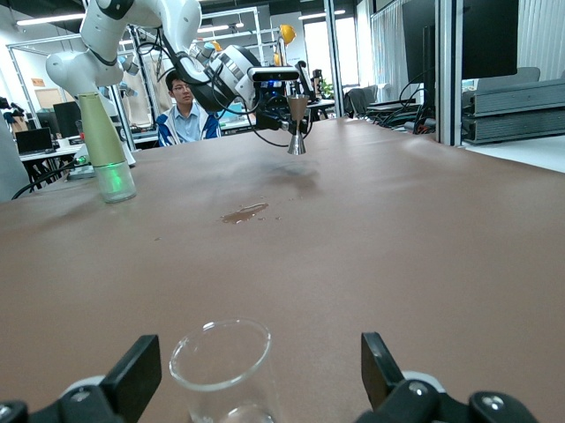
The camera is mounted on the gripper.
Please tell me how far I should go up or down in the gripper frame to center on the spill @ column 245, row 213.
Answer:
It's 0.5 in up.
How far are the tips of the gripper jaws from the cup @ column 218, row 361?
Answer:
The gap is 3.9 in.
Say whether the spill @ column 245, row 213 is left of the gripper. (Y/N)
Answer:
Y
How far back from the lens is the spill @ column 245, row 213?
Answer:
I'd estimate 21.7 in.
